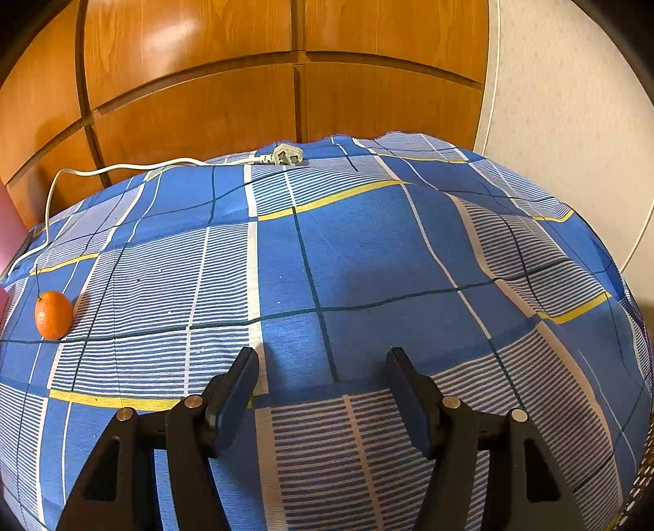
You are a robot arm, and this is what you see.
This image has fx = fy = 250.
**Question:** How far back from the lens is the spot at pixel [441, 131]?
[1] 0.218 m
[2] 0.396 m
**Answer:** 2

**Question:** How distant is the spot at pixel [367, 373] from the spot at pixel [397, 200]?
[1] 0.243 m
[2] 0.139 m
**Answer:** 2

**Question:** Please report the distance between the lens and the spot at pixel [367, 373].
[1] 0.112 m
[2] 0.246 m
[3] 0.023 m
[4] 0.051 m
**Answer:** 1

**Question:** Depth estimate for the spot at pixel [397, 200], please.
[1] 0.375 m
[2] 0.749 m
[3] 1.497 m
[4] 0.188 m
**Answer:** 4

